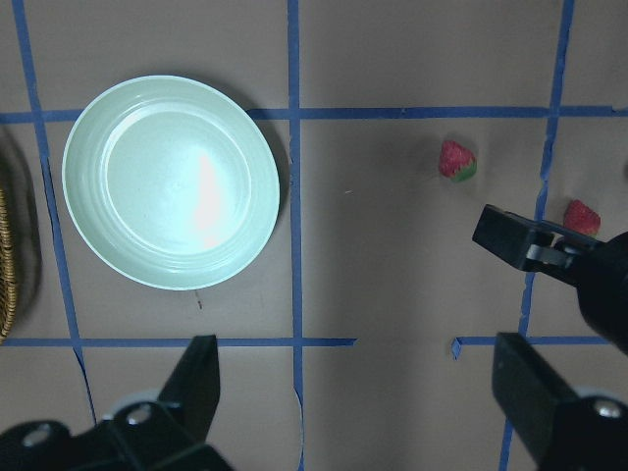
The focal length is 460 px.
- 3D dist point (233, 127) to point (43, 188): 19.7 centimeters
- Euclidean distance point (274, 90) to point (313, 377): 30.0 centimeters
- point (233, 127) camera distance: 41.5 centimeters
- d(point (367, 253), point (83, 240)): 28.3 centimeters
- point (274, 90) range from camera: 41.4 centimeters
